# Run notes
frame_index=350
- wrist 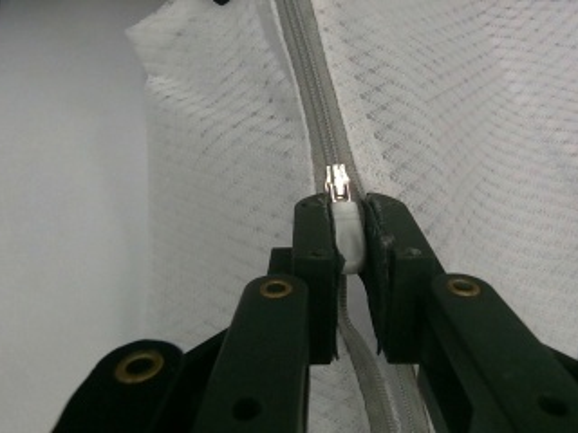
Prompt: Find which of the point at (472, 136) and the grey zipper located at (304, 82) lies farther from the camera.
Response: the point at (472, 136)

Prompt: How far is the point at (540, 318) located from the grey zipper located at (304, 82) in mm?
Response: around 115 mm

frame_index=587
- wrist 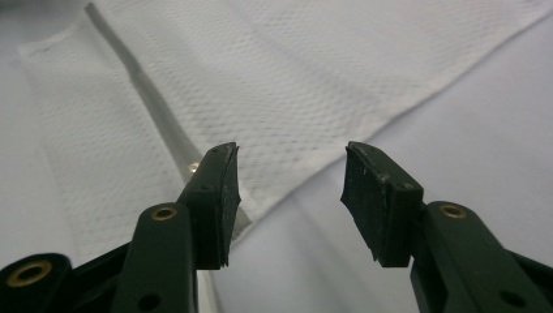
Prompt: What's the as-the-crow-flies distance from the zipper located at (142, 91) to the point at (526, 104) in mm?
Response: around 263 mm

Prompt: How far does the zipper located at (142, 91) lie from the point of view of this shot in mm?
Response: around 224 mm

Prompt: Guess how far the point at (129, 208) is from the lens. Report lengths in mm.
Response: around 170 mm

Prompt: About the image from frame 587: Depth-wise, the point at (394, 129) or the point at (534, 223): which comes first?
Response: the point at (534, 223)

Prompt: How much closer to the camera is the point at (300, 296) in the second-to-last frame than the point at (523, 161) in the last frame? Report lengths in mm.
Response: 84 mm

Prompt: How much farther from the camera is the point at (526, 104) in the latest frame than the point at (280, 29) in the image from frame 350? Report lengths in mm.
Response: 33 mm

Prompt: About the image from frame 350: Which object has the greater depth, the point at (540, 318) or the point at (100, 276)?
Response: the point at (100, 276)

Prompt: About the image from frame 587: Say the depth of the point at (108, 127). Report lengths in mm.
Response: around 209 mm

